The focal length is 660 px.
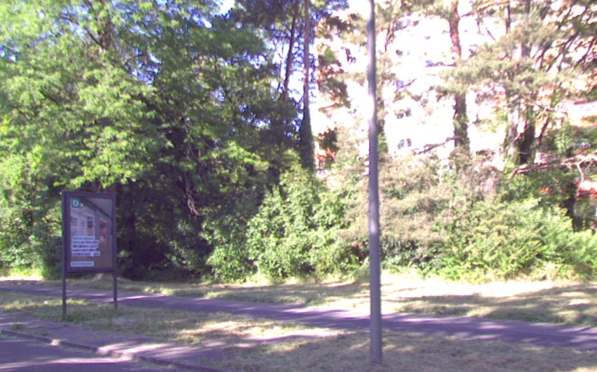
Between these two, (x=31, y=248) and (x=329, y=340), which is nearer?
(x=329, y=340)

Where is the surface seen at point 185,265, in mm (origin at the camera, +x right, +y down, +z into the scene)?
(-4960, 3440, 28833)

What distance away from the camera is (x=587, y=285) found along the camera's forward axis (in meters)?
18.8

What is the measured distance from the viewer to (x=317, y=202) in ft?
87.7

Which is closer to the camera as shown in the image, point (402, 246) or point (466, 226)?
point (466, 226)

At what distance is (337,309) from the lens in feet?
52.9

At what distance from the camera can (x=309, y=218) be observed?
26668 mm

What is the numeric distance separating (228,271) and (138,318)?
42.1 ft

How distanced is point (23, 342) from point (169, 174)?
57.3 ft

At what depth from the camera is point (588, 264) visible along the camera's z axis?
21.2 metres

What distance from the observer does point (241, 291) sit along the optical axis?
73.0 feet

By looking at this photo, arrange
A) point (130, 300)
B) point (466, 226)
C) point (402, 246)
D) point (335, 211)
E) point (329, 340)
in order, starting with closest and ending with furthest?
point (329, 340)
point (130, 300)
point (466, 226)
point (402, 246)
point (335, 211)

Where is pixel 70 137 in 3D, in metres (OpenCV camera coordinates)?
(-10.39, -2.12, 30.14)

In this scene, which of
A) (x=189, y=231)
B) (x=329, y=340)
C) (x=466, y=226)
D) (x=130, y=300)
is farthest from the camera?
(x=189, y=231)

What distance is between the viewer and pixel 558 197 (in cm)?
2395

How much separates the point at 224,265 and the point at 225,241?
1359 millimetres

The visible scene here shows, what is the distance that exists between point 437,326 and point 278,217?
48.0ft

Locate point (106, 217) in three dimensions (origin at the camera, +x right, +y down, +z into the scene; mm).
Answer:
(-4833, 763, 16513)

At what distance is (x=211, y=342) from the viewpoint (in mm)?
11361

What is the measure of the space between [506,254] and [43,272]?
2383 cm

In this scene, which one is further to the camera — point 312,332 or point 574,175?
point 574,175

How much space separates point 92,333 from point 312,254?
522 inches

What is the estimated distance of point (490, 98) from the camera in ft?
68.6
